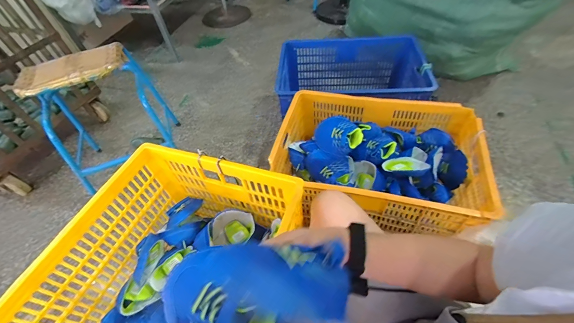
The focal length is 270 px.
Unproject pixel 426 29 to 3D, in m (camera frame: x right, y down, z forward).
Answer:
(0.672, -0.632, 1.299)

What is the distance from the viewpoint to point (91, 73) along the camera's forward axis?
84.1cm

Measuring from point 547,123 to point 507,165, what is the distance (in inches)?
13.93

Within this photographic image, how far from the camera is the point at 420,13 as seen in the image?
1281mm

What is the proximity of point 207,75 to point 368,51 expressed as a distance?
102.8cm

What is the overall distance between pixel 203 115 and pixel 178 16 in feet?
4.698

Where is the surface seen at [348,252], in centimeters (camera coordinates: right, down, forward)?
(8.3, 12.3, 36.5)

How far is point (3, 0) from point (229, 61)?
1.070 m

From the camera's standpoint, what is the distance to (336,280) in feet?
0.820

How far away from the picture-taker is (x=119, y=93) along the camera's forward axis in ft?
5.642

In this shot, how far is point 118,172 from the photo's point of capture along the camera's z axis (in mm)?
698

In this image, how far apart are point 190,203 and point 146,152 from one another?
0.669 ft

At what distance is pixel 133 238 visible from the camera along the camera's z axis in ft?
2.520

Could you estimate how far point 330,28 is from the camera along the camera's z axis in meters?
2.032

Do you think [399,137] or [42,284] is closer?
[42,284]

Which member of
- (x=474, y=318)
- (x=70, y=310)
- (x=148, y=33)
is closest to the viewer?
(x=474, y=318)

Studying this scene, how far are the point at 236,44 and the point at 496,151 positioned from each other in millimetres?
1738

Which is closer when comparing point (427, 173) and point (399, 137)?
point (427, 173)

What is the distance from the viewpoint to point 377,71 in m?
1.376

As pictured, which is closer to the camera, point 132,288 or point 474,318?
point 474,318

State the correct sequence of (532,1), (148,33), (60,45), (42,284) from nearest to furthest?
(42,284) < (532,1) < (60,45) < (148,33)

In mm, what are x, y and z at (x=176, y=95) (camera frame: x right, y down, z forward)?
(-673, -400, 1649)

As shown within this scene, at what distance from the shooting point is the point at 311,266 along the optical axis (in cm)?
25.5
